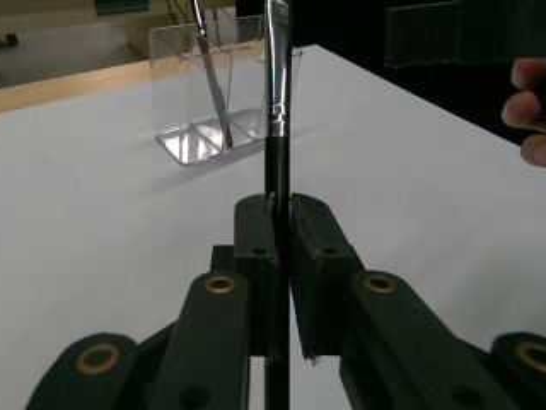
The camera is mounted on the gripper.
Query: which one is more distant the surface at column 490, row 275 or the surface at column 94, row 38
Result: The surface at column 94, row 38
Query: Distance from camera to the surface at column 439, row 241 minus distance to the surface at column 256, row 204: what is it?
Result: 8.7 inches
Query: What's the distance to the surface at column 427, row 228 from the camera position?
Result: 12.7 inches
Query: i need the depth for the surface at column 166, row 195
Result: 11.8 inches
Query: I'm checking: the surface at column 345, row 316 further than 7 inches from the camera?
Result: No
Query: Calculate the distance from the surface at column 345, row 316 to the surface at column 256, row 204.
Result: 1.3 inches
